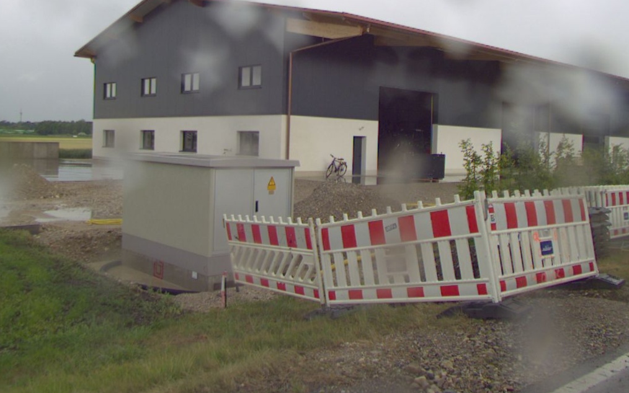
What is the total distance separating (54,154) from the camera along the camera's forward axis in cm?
4494

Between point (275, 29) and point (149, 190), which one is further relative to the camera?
point (275, 29)

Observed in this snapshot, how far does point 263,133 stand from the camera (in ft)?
104

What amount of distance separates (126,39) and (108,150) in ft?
26.4

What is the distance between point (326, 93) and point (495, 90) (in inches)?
678

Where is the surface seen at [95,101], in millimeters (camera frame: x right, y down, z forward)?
(-16661, -6881, 45488)

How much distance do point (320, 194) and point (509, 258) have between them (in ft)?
29.3

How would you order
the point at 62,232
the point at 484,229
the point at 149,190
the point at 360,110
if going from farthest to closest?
the point at 360,110
the point at 62,232
the point at 149,190
the point at 484,229

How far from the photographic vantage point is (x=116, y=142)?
4325 centimetres

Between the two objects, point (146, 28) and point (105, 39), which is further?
point (105, 39)

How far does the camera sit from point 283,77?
3032 cm

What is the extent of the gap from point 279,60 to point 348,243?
24458 mm

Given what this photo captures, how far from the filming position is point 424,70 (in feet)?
126

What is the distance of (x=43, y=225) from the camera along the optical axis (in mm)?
13672

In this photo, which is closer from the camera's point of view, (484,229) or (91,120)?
(484,229)

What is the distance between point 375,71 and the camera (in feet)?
115

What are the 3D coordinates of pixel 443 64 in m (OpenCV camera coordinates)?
(8.27, -8.18, 39.89)

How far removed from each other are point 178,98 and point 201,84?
2662 mm

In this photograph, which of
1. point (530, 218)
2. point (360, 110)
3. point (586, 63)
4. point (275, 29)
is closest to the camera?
point (530, 218)

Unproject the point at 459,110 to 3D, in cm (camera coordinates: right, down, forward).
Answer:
(957, -550, 4144)

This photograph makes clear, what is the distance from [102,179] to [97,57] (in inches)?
971

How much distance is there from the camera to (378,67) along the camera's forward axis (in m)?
35.4

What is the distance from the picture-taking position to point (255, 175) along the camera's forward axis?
35.6ft
